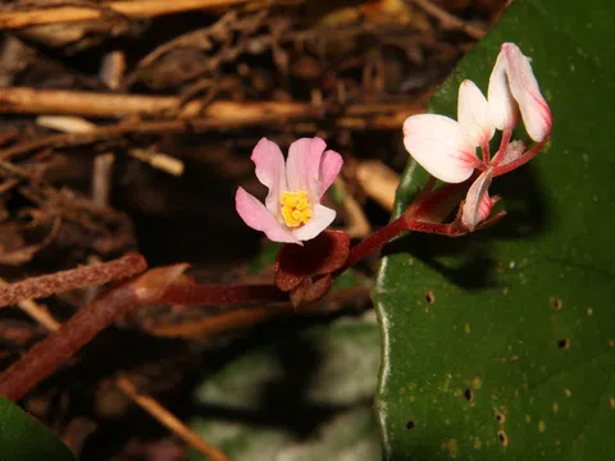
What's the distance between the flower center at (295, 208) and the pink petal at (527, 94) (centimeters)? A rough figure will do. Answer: 4 centimeters
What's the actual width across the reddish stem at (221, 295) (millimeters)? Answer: 3 millimeters
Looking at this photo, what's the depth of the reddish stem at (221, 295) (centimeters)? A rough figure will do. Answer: 18 centimeters
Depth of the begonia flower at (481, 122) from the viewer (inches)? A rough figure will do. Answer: 6 inches
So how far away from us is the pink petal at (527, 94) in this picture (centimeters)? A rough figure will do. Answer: 15 centimeters
